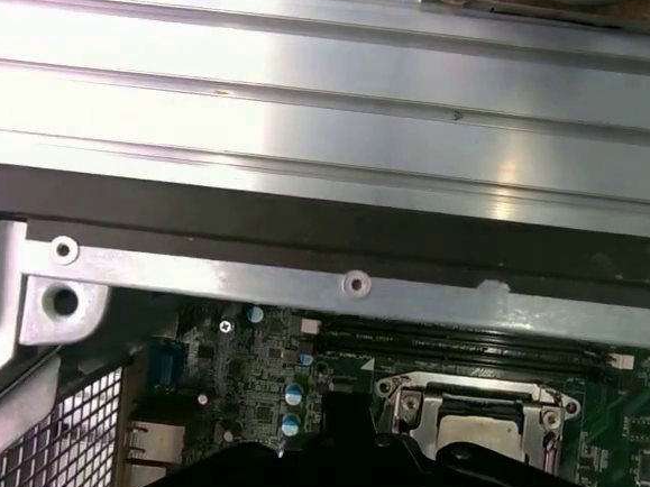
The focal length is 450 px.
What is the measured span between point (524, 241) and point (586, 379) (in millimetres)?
193

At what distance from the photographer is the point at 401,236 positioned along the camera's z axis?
7.5 centimetres

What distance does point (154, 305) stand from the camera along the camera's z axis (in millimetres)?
144

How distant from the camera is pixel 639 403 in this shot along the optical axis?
226 millimetres

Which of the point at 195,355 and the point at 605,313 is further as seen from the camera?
the point at 195,355

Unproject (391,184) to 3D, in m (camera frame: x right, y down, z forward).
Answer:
(0.037, -0.033, 0.248)

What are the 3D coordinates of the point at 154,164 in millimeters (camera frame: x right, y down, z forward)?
(-94, -44, 242)

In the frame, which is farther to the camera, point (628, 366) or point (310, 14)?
point (310, 14)

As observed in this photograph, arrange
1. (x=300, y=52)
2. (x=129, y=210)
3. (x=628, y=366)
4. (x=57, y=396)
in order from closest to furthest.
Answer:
(x=129, y=210), (x=57, y=396), (x=628, y=366), (x=300, y=52)

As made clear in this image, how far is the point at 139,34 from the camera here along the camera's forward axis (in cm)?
24.2

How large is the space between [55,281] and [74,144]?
0.643 feet

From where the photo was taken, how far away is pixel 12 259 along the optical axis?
7.6 cm

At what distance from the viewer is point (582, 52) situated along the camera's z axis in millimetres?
250

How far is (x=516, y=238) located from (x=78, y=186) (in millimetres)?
75

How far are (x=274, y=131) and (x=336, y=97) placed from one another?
0.04m

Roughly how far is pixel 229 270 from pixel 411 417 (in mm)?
175

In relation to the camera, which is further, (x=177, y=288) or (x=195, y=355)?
(x=195, y=355)

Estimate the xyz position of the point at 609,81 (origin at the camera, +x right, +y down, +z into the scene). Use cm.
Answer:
(15.9, -9.1, 25.0)

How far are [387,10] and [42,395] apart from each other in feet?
0.80

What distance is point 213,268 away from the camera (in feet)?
0.25

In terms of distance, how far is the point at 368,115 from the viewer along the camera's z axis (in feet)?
0.81

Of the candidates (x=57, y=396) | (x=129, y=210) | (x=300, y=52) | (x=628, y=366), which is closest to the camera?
(x=129, y=210)

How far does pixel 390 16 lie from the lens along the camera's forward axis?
247 mm
